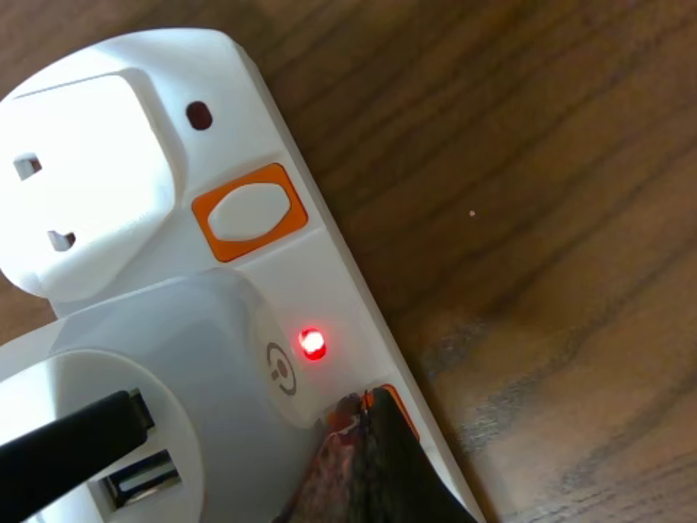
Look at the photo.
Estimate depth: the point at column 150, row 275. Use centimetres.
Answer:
10cm
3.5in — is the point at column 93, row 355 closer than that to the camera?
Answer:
Yes
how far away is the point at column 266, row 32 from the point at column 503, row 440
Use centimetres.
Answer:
12cm
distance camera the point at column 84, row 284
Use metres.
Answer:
0.10m
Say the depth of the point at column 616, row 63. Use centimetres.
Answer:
11cm
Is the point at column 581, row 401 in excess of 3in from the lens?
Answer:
Yes
